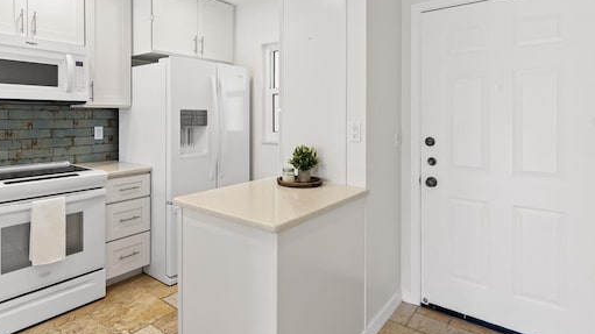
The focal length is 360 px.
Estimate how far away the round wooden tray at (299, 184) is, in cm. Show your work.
Opposite edges: (276, 182), (323, 182)
Physical size: about 28.1 cm
Apparent size = 323 - 276 = 47 px
Depth = focal length * physical size / apparent size = 360 * 28.1 / 47 = 215.2 cm
